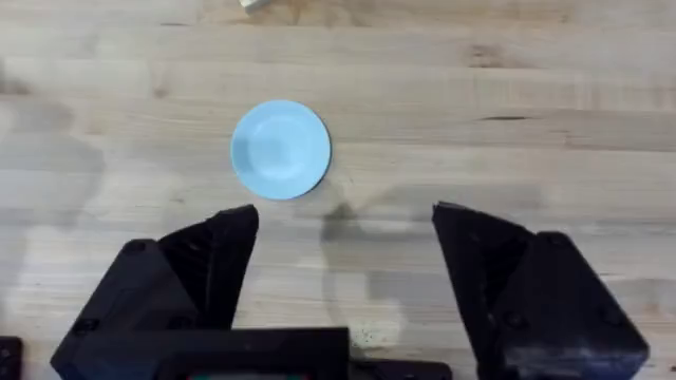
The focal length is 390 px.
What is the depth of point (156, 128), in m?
0.460
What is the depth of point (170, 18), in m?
0.465
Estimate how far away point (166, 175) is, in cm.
45.7
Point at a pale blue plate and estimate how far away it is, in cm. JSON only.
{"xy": [280, 147], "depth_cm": 44.7}
